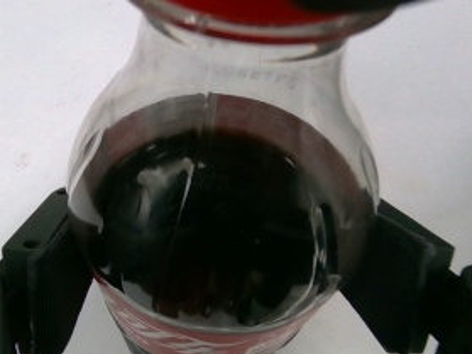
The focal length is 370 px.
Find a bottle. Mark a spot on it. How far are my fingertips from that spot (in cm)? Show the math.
Where the fingertips would meet: pixel (215, 210), depth ≈ 11.2 cm
Bottle: pixel (224, 173), depth ≈ 6.5 cm
Ahead = object depth - fingertip depth = 6.5 - 11.2 = -4.7 cm
Right of the fingertips ≈ -0.3 cm
Down from the fingertips ≈ -0.7 cm
Straight-line distance = √(ahead² + right² + down²) = √((-4.7)² + (-0.3)² + (-0.7)²) = 4.8 cm
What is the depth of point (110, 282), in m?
0.077
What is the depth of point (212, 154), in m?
0.065
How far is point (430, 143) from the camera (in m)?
0.240
